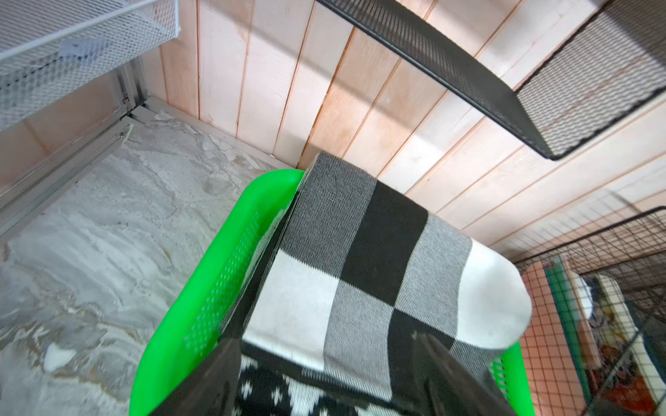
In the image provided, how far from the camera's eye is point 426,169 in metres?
0.386

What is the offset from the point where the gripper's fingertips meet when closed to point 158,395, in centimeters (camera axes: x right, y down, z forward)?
(-11.0, 6.1, 5.6)

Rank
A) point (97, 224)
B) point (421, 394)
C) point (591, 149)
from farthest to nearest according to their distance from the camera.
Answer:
point (591, 149)
point (97, 224)
point (421, 394)

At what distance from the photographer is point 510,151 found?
337mm

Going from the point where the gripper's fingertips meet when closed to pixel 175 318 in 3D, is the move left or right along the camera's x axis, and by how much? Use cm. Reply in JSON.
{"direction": "left", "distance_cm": 11.1}

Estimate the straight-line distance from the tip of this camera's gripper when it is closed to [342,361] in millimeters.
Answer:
147

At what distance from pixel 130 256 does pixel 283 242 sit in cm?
17.2

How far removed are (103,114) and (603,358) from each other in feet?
2.664

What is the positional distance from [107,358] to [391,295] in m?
0.286

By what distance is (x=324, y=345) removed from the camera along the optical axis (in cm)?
22.0

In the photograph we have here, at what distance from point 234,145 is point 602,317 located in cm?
65.1

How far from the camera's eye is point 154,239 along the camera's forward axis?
0.277 m

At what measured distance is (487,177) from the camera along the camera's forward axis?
0.373 m

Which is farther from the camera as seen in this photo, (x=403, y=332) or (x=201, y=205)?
(x=201, y=205)

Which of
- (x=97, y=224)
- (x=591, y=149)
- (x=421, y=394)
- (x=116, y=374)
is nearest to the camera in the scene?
(x=421, y=394)

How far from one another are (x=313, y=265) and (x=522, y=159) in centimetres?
33.8

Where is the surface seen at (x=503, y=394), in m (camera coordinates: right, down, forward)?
(0.196, 0.190, 0.260)

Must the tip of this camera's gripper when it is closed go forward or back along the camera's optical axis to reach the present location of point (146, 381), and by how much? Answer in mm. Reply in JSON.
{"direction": "forward", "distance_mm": 54}

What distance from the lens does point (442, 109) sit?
31.5 centimetres

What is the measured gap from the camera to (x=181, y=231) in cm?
29.3

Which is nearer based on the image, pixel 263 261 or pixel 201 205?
pixel 263 261

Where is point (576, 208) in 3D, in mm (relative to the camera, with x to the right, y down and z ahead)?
(404, -6, 378)

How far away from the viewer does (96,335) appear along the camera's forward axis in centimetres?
21.9

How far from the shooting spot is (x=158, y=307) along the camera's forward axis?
0.811ft

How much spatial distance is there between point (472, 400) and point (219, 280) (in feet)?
0.663

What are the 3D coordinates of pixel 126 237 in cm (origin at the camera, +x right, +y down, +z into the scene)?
(-23.0, 2.7, 26.7)

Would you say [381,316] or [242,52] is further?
[242,52]
